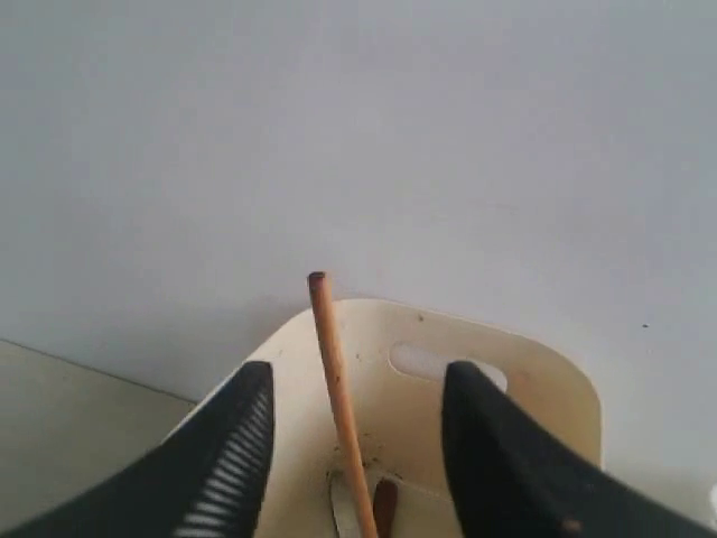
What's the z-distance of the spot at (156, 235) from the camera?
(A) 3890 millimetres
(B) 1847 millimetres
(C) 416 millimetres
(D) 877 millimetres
C
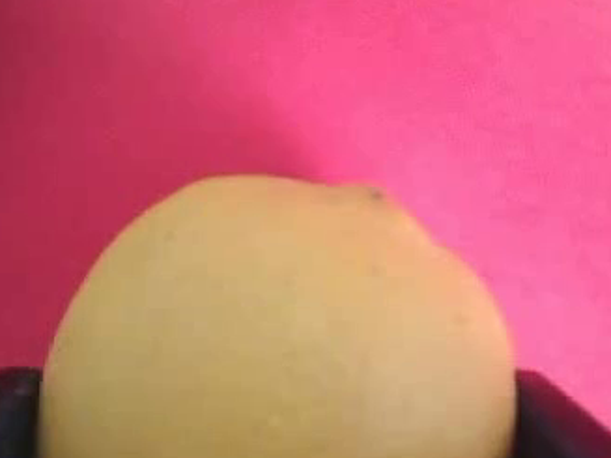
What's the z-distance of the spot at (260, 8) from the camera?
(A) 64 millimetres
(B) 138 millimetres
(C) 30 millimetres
B
